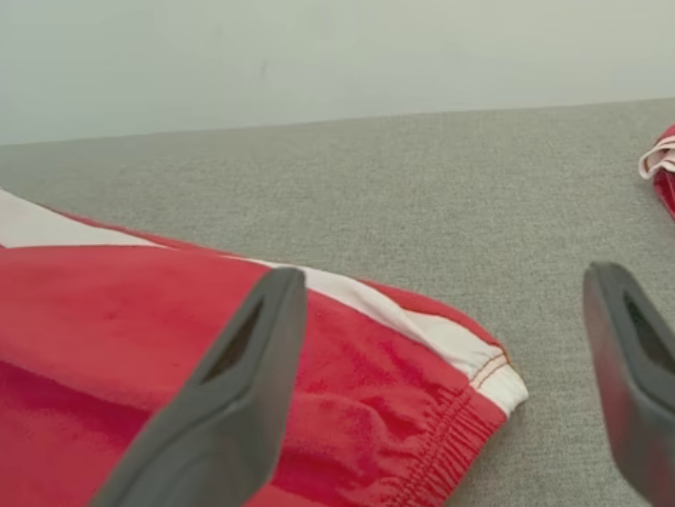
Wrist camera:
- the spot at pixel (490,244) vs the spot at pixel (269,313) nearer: The spot at pixel (269,313)
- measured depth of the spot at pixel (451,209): 35.8cm
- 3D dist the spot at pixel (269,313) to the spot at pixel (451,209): 26.7cm
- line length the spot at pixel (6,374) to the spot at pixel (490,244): 19.9cm
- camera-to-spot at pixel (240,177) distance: 42.2cm
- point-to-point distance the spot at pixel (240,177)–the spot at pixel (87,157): 12.0cm
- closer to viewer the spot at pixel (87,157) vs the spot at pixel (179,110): The spot at pixel (87,157)
